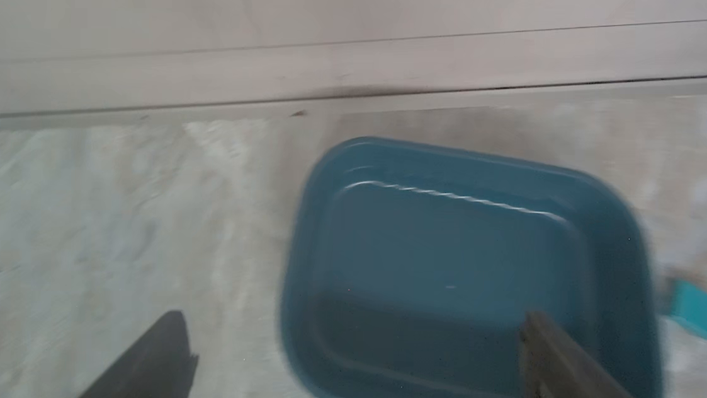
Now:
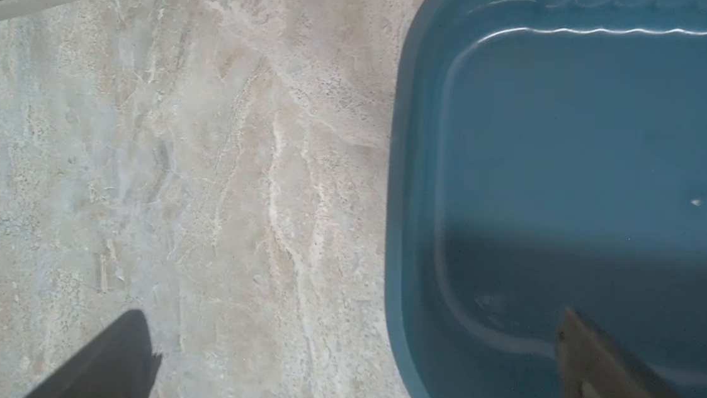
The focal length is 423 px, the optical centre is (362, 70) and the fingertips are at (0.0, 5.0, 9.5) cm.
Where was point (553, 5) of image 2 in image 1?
[388, 173]
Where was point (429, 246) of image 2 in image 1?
[309, 302]
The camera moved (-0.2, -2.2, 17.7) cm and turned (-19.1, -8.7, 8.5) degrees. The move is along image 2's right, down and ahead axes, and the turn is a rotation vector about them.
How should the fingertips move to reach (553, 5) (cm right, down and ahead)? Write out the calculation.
Same point in image 1: (388, 173)
Lens distortion: small
With the camera's turn undone = (388, 173) rotated by (19.1, 8.7, -8.5) degrees = (457, 21)
Disparity in x = 457 - 553 = -96 px
Pixels from centre = 457 - 362 = 95 px
Depth = (focal length * move right - pixels from centre * move ahead) / disparity = (423 * (-0.2) - 95 * 17.7) / (-96) = (-84.6 - 1681.5) / (-96) = -1766.1 / (-96) = 18.4 cm
Right of the camera ≈ 8.2 cm
Down from the camera ≈ -2.6 cm
From the fingertips = (right, down, depth) - fingertips = (8.2, -2.6, 18.4) - (0.0, 5.0, 9.5) = (8.2, -7.6, 8.9) cm
Would the fingertips close on that exact spot? no
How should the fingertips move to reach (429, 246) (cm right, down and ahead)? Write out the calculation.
Same point in image 1: (309, 302)
Lens distortion: small, but non-square pixels can throw off triangulation
Depth ≈ 19.3 cm
Right of the camera ≈ 3.0 cm
Down from the camera ≈ 7.5 cm
From the fingertips = (right, down, depth) - fingertips = (3.0, 7.5, 19.3) - (0.0, 5.0, 9.5) = (3.0, 2.5, 9.8) cm
Would the fingertips close on that exact spot? no
